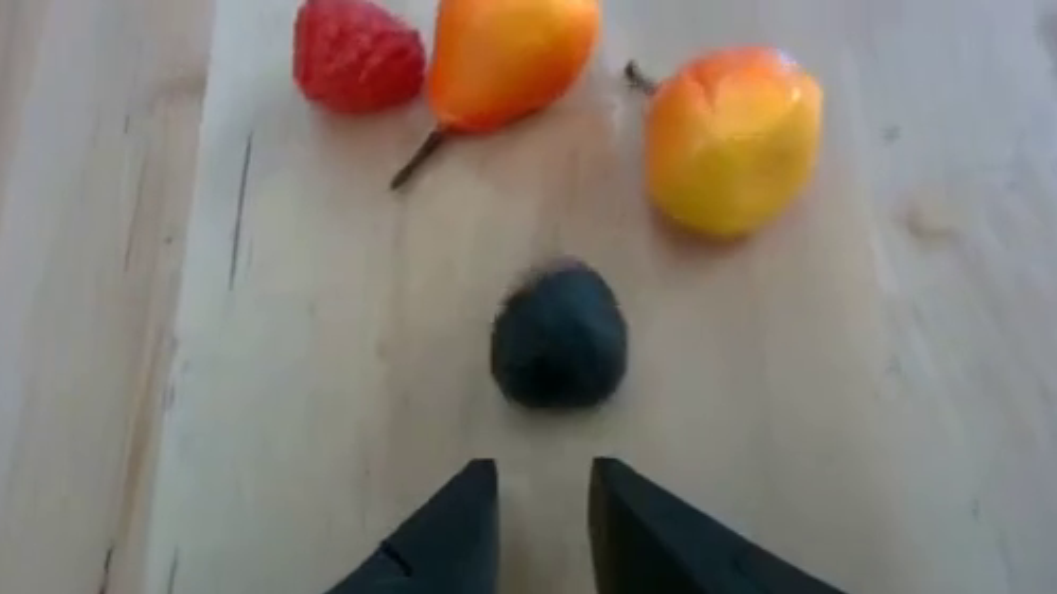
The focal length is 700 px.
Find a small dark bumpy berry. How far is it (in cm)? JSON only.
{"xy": [561, 332], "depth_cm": 11.0}
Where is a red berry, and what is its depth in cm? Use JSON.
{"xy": [357, 45], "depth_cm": 13.3}
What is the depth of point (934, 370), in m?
0.12
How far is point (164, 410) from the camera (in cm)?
12.9
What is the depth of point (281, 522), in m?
0.12
